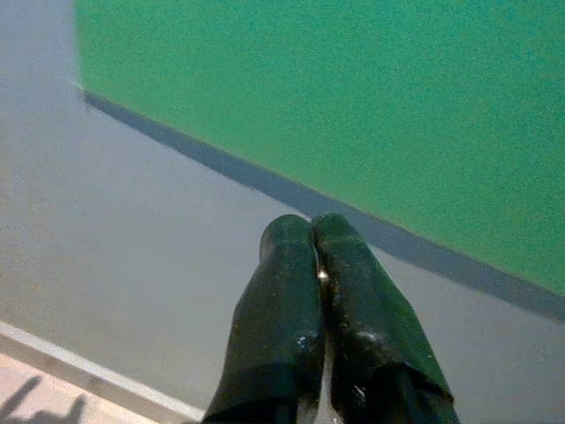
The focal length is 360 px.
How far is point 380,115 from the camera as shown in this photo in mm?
253

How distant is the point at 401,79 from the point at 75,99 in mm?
274

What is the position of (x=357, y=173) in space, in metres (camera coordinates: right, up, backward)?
(0.059, 0.027, -0.283)

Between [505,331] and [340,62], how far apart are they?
0.995 ft

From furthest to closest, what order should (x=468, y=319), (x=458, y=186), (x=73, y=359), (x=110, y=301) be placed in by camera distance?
(x=73, y=359), (x=110, y=301), (x=468, y=319), (x=458, y=186)

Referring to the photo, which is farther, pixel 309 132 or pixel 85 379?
pixel 85 379

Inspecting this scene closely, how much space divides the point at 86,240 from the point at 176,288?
0.123 m

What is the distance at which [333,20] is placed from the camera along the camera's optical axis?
8.96 inches

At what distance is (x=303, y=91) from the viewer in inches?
10.12

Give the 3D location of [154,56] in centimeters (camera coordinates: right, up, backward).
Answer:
(-9.8, 11.5, -27.2)

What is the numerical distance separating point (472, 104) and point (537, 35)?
47 millimetres

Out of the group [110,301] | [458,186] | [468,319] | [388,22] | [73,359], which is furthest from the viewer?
[73,359]

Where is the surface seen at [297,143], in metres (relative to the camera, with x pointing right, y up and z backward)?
(0.011, 0.051, -0.282)

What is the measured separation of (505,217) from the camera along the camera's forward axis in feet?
0.890

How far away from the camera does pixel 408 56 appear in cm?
22.8

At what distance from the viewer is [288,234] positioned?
3.17 inches

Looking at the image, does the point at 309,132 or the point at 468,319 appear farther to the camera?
the point at 468,319

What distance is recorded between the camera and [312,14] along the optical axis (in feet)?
0.750

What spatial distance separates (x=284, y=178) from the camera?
0.305 m

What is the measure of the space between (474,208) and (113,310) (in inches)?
19.47

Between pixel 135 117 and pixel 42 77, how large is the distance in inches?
3.52

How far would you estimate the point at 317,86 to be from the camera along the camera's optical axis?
252 millimetres

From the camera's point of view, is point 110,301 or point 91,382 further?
point 91,382
